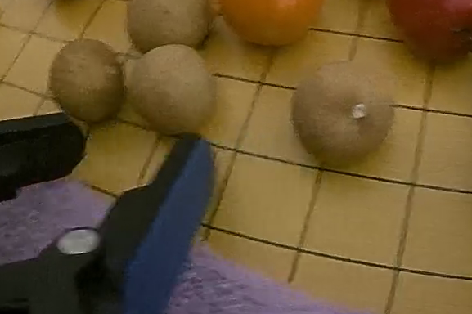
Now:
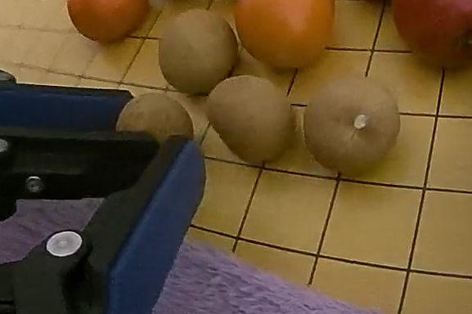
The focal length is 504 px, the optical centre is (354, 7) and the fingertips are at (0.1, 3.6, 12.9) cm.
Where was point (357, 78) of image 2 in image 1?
[342, 63]
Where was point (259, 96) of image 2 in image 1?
[235, 72]
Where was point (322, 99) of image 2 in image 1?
[312, 83]
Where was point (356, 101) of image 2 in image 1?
[350, 89]
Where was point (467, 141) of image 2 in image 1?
[455, 138]
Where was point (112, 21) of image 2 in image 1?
out of view
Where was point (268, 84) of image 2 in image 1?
[244, 60]
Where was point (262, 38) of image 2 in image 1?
[248, 11]
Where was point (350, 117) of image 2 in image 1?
[346, 105]
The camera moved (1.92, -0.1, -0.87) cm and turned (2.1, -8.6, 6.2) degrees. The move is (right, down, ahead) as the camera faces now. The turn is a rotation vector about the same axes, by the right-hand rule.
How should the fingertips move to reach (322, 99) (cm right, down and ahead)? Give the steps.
Same point in image 1: (312, 83)
Lens distortion: small
Without the rotation = (312, 83) rotated by (-2.1, 8.6, -6.2) degrees = (397, 102)
Shift in x = 397 - 322 = 75 px
Pixels from centre = 397 - 354 = 43 px
Depth = (focal length * move right - pixels from centre * move ahead) / shift = (504 * 1.92 - 43 * (-0.87)) / 75 = (967.68 - (-37.41)) / 75 = 1005.09 / 75 = 13.4 cm
Right of the camera = (x - centre x) * depth / focal length = (322 - 354) * 13.4 / 504 = -0.9 cm
Down from the camera = (y - centre y) * depth / focal length = (99 - 7) * 13.4 / 504 = 2.4 cm
Offset = (right, down, depth) - fingertips = (-0.9, 2.4, 13.4) - (0.1, 3.6, 12.9) = (-1.0, -1.2, 0.5) cm
If I closed now, would that point be between the fingertips? maybe
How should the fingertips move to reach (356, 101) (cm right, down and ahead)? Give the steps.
Same point in image 1: (350, 89)
Lens distortion: small
Without the rotation = (350, 89) rotated by (-2.1, 8.6, -6.2) degrees = (436, 105)
Shift in x = 436 - 356 = 80 px
Pixels from centre = 436 - 354 = 82 px
Depth = (focal length * move right - pixels from centre * move ahead) / shift = (504 * 1.92 - 82 * (-0.87)) / 80 = (967.68 - (-71.34)) / 80 = 1039.02 / 80 = 13.0 cm
Right of the camera = (x - centre x) * depth / focal length = (356 - 354) * 13.0 / 504 = 0.1 cm
Down from the camera = (y - centre y) * depth / focal length = (101 - 7) * 13.0 / 504 = 2.4 cm
Offset = (right, down, depth) - fingertips = (0.1, 2.4, 13.0) - (0.1, 3.6, 12.9) = (0.0, -1.2, 0.1) cm
If I closed now, would that point be between the fingertips? maybe
